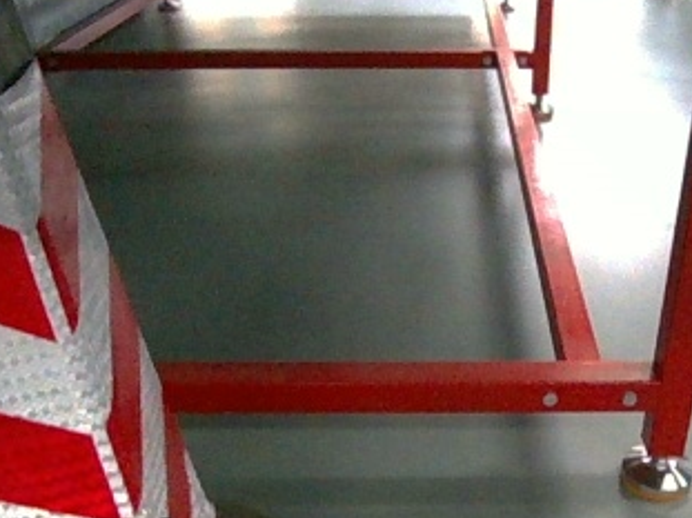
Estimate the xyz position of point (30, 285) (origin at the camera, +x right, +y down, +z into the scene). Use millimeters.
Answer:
(-171, 16, 508)

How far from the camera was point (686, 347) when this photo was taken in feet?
2.65

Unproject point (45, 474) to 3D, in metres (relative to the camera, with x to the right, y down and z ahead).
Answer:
(-0.178, 0.129, 0.543)

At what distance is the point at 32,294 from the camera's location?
20.07 inches

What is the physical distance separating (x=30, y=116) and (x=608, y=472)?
26.91 inches

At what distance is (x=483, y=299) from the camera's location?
1272 millimetres

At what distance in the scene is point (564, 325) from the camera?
0.94m

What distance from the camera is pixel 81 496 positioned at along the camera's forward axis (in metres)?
0.55

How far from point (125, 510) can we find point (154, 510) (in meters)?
0.04

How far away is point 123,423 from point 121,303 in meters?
0.08

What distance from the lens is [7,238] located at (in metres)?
0.50

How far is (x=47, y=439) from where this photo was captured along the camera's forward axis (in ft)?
1.76

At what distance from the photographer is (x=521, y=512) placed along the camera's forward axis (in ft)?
2.89

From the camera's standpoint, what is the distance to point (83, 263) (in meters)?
0.56

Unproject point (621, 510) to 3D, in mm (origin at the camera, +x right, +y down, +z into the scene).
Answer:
(282, 258, 872)

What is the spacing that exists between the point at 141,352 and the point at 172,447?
8.4 centimetres

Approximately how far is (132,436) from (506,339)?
68.3 centimetres
